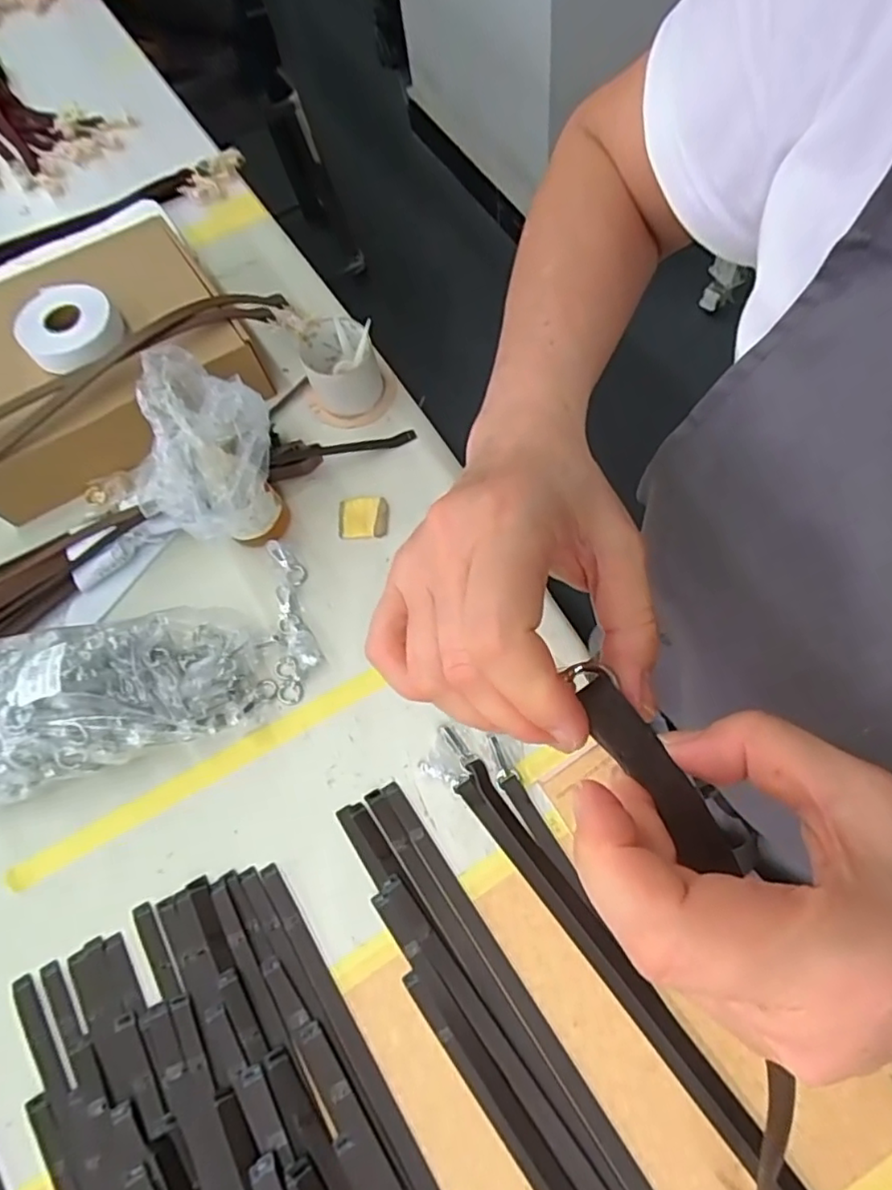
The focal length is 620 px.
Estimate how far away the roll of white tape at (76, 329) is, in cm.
66.6
